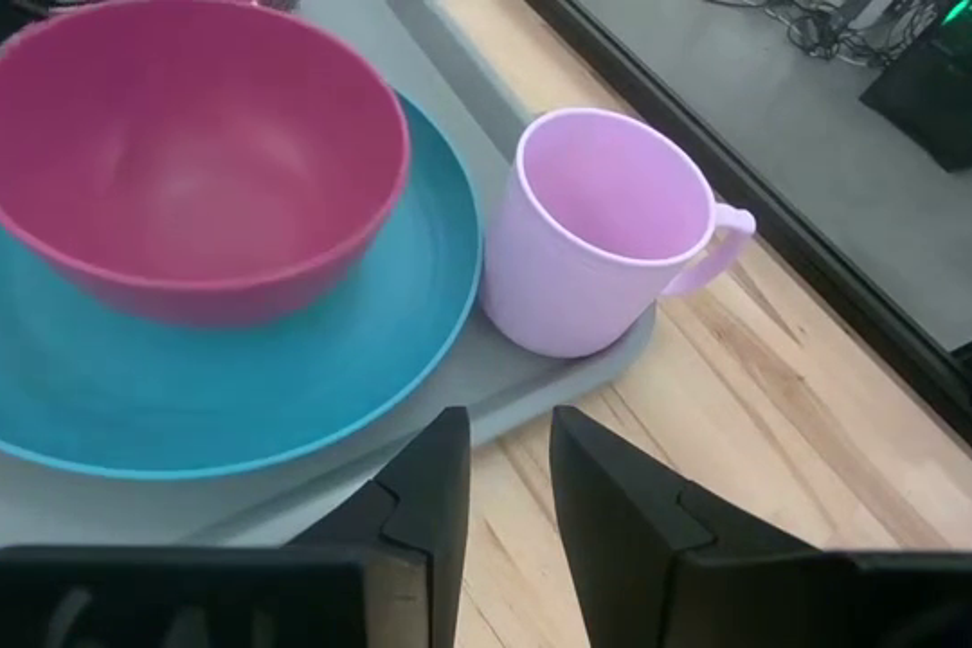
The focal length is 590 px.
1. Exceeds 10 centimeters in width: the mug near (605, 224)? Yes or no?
No.
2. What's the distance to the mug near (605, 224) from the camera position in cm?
29.0
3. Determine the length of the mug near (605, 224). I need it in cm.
11.4
